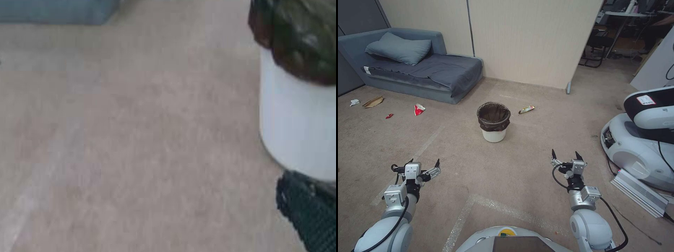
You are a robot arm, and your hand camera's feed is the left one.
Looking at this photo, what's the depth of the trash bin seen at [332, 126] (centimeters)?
about 57.0 centimeters

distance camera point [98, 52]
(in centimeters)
about 99.1 centimeters

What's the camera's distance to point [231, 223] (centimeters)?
about 58.9 centimeters

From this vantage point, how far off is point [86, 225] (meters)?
about 0.600 meters

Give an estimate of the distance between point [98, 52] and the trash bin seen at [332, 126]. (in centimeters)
about 62.3 centimeters

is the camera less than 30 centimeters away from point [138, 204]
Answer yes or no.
no

